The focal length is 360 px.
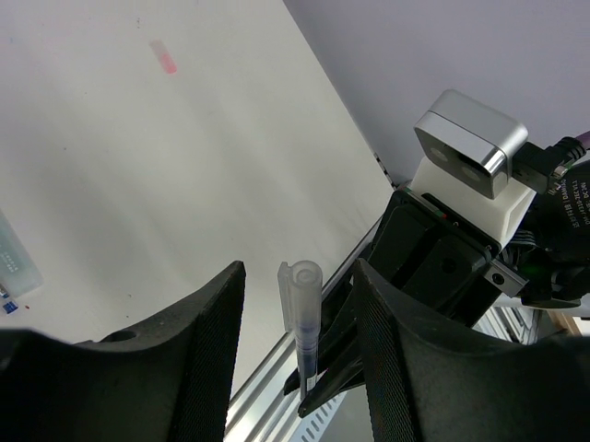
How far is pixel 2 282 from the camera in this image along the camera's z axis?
0.294 meters

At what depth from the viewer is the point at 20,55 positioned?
34.7cm

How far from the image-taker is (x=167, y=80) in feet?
1.454

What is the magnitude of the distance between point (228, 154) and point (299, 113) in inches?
6.46

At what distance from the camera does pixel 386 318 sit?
0.090 meters

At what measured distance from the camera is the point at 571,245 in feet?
0.695

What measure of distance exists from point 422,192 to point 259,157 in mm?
337

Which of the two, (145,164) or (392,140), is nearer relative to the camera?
(145,164)

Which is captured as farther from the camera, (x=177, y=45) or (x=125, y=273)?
(x=177, y=45)

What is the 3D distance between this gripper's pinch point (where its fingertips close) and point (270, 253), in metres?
0.335

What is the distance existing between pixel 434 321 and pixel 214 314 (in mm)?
55

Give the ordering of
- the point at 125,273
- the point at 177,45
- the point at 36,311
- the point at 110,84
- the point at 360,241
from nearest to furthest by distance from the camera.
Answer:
the point at 36,311, the point at 125,273, the point at 110,84, the point at 177,45, the point at 360,241

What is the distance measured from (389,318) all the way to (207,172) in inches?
15.58

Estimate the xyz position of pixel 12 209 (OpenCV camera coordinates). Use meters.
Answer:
(-0.254, -0.012, 0.315)

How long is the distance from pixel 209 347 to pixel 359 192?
1.861 ft

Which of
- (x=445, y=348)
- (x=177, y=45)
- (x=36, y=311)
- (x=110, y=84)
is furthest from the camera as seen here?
(x=177, y=45)

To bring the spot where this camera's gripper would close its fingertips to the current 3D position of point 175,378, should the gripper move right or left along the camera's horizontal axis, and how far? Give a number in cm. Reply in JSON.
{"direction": "left", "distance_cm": 2.1}

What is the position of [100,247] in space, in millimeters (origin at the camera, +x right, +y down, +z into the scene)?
(-197, 24, 352)

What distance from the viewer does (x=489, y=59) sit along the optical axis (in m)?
0.559

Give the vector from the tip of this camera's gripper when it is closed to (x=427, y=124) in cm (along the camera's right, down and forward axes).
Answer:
(5.8, -6.2, 1.1)

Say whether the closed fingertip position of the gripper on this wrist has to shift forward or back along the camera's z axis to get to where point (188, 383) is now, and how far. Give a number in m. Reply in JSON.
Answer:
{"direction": "back", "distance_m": 0.077}

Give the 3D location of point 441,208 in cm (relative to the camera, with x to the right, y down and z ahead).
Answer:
(7.6, -0.8, 19.6)

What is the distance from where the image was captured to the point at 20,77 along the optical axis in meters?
0.343

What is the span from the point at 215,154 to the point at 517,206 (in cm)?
37.1

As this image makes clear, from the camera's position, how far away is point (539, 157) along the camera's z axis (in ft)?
0.481

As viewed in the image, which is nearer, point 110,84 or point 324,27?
point 110,84

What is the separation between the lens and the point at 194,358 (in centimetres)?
7.7
